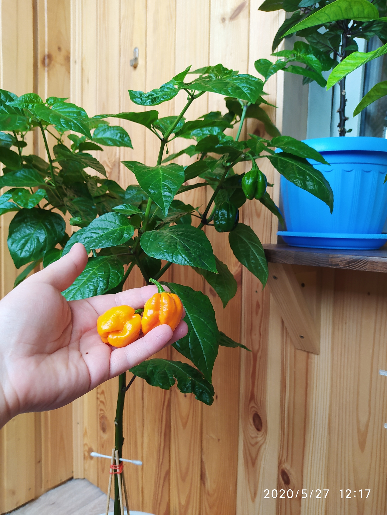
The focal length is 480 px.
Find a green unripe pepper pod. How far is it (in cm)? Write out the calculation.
Position in the image: (226, 217)
Opposite edges: (221, 231), (230, 202)
Size in the image = √((230 − 221)² + (231 − 202)²) = 30 px
Physical size ≈ 3.9 cm
Distance = focal length × physical size ÷ size in the image = 480 × 3.9 ÷ 30 = 62.4 cm
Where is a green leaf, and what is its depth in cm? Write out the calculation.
Position in the image: (198, 329)
Opposite edges: (189, 287), (209, 381)
Size in the image = √((209 − 189)² + (381 − 287)²) = 96 px
Physical size ≈ 10.8 cm
Distance = focal length × physical size ÷ size in the image = 480 × 10.8 ÷ 96 = 54.0 cm
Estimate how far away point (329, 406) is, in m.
0.73
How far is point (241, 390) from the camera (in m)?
0.84
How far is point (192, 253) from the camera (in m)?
0.50
